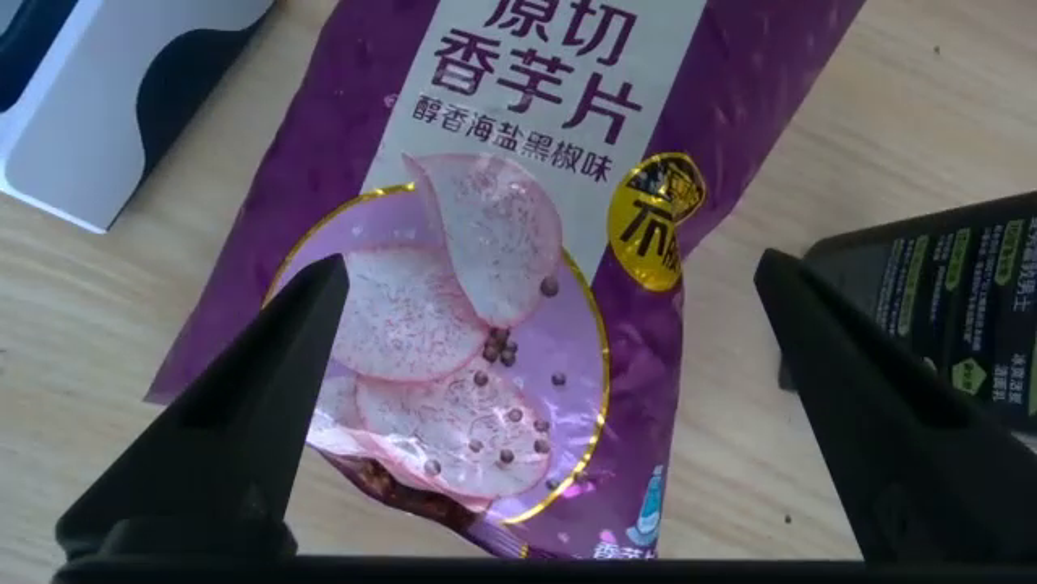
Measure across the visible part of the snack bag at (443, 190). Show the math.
Physical size ~ 12.1 cm
Endpoints: (280, 130), (681, 279)
Size in the image = sqrt((681 - 280)**2 + (279 - 130)**2) = 428 px
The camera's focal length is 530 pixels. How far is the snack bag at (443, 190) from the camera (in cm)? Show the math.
Depth = focal length * physical size / size in the image = 530 * 12.1 / 428 = 15.0 cm
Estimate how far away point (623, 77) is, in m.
0.141
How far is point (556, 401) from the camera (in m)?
0.141
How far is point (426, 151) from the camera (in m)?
0.139
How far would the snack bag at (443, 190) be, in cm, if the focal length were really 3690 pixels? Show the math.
Depth = focal length * physical size / size in the image = 3690 * 12.1 / 428 = 104.3 cm
